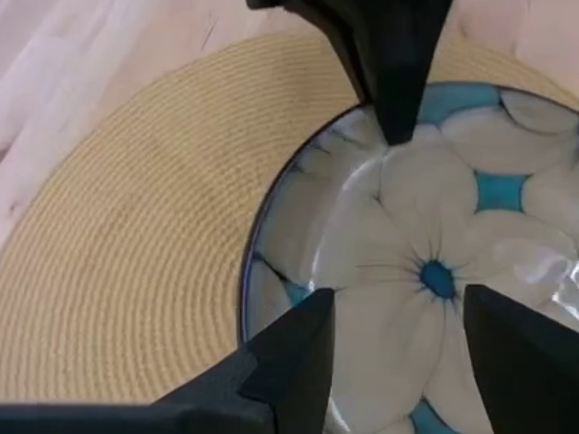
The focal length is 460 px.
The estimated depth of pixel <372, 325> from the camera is 202 millimetres.
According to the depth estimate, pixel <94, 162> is 311 millimetres from the camera.
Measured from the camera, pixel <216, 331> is 239 millimetres away.
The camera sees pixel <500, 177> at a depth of 209 millimetres.
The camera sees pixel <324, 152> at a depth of 207 millimetres.
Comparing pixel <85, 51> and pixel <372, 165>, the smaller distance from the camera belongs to pixel <372, 165>.
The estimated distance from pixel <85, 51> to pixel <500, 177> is 309 millimetres.
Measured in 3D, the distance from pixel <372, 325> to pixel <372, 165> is 75 millimetres.
